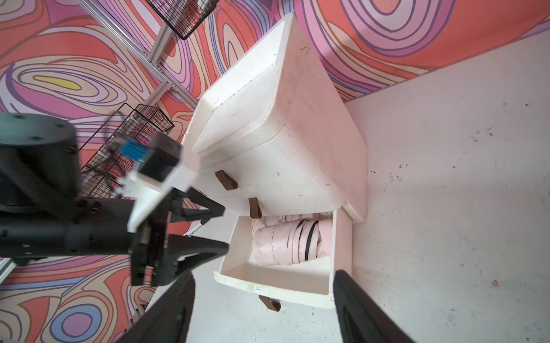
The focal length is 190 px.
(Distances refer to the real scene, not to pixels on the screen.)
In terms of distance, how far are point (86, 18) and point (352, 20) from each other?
86.4cm

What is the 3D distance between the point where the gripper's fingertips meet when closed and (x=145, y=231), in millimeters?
165

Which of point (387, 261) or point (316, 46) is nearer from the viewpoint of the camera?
point (387, 261)

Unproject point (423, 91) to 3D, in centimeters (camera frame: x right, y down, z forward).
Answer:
(32.5, -15.3, 39.6)

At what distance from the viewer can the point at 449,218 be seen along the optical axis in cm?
25.7

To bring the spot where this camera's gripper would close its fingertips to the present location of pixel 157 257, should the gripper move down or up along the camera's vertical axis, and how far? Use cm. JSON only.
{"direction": "down", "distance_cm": 3.7}

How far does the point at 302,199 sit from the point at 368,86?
0.42 meters

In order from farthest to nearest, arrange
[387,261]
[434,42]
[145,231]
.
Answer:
1. [434,42]
2. [387,261]
3. [145,231]

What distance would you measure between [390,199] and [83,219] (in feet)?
1.36

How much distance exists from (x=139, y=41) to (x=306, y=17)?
2.108 feet

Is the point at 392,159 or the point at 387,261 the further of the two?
the point at 392,159

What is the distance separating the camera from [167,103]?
0.81 metres

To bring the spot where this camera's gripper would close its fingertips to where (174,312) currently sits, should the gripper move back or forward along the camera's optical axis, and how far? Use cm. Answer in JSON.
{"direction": "back", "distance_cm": 2.1}

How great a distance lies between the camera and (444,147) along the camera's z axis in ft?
1.02

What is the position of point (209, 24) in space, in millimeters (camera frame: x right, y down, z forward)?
(-171, -418, 586)

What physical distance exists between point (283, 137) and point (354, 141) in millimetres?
204

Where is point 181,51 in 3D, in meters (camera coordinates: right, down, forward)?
(-0.305, -0.406, 0.701)

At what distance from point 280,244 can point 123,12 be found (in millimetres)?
868

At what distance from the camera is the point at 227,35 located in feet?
1.94

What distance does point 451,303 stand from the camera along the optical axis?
21.7 centimetres

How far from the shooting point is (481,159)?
269 millimetres

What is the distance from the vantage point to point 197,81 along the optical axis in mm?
787

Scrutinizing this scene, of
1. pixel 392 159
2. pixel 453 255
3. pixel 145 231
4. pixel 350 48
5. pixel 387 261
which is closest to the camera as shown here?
pixel 145 231

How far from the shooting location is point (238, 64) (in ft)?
1.21

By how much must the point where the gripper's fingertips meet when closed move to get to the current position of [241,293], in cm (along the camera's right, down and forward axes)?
(-5.3, 19.8, 32.5)

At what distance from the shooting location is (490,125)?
11.24 inches

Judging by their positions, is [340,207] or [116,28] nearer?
[340,207]
